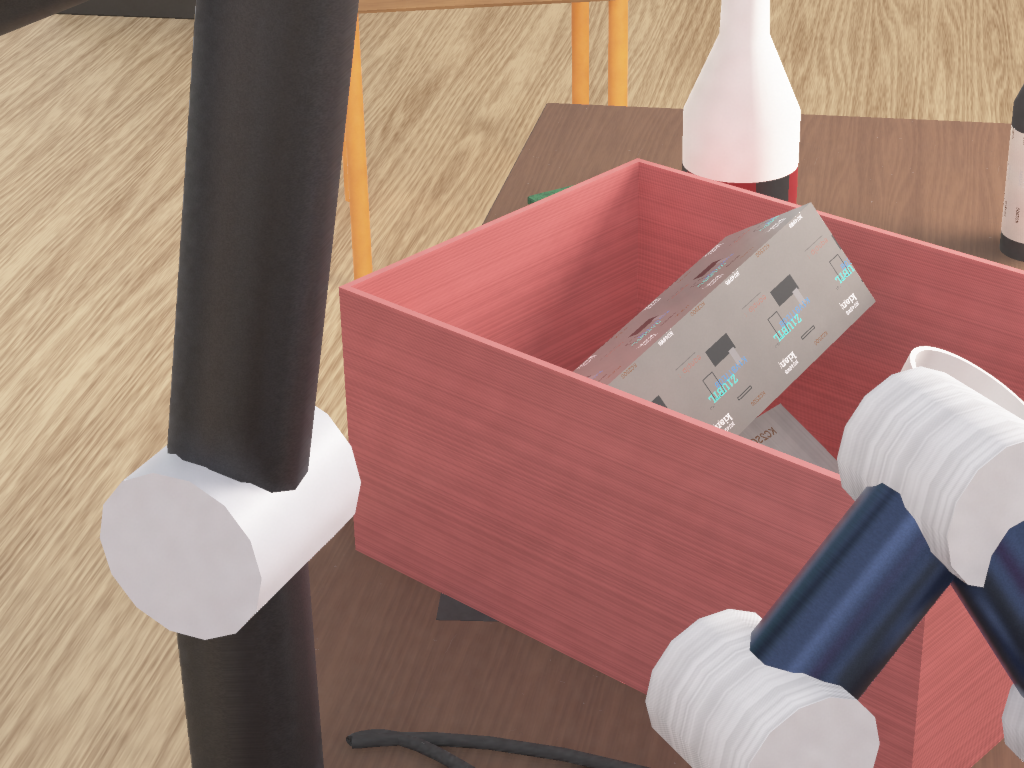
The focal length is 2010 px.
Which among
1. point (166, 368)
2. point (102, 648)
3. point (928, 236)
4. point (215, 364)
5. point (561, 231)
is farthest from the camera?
point (166, 368)

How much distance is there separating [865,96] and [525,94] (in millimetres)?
633

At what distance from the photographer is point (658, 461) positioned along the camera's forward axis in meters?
0.987

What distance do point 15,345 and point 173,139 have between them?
0.845 metres

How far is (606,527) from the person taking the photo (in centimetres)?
103.0

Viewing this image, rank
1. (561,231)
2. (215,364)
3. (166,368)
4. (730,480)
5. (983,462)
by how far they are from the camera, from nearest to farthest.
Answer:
(983,462), (215,364), (730,480), (561,231), (166,368)

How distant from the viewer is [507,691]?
106.0 centimetres

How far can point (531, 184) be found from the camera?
1.709m

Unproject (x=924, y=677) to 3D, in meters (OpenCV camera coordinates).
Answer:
(0.189, 0.135, 0.923)

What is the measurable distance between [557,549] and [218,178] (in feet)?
1.277

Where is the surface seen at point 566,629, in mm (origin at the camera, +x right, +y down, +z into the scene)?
(29, 132, 1081)

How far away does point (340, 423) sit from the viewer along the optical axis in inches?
103.49

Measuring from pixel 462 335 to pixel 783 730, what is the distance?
0.406 metres

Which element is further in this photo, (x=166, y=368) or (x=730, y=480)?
(x=166, y=368)

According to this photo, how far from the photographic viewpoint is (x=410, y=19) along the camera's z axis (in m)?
4.232

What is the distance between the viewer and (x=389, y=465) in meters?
1.137

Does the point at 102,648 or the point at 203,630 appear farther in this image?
the point at 102,648

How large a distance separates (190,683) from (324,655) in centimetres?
23.8

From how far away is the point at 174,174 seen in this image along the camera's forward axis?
11.316ft

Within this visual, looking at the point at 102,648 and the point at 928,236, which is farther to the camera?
the point at 102,648

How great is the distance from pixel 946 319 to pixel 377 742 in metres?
0.409

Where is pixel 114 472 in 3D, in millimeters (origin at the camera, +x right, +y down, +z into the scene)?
(-498, 111, 2524)

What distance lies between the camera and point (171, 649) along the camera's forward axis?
2174mm
